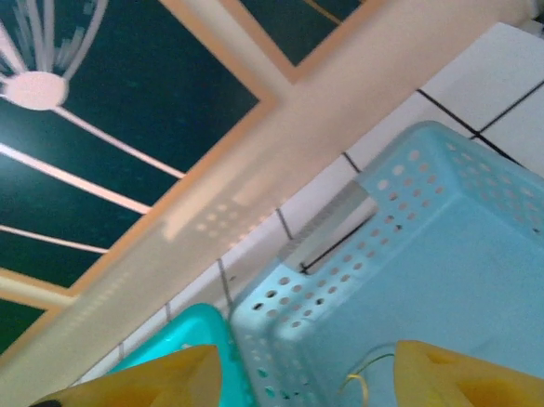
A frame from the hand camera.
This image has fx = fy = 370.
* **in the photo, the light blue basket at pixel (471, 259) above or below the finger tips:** above
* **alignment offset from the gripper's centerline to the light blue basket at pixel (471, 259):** 12.5 centimeters to the right, 6.9 centimeters down
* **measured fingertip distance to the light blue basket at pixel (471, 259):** 21.6 centimeters
